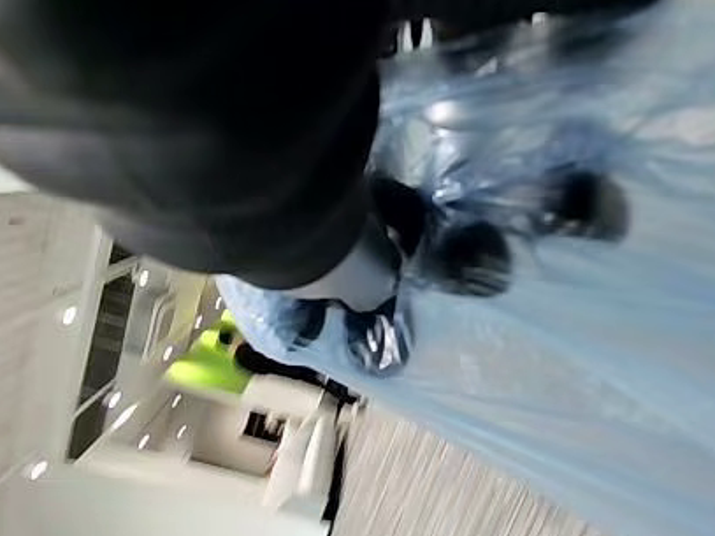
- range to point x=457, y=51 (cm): 16
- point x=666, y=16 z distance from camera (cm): 14
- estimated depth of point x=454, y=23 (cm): 7
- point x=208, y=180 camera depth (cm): 5
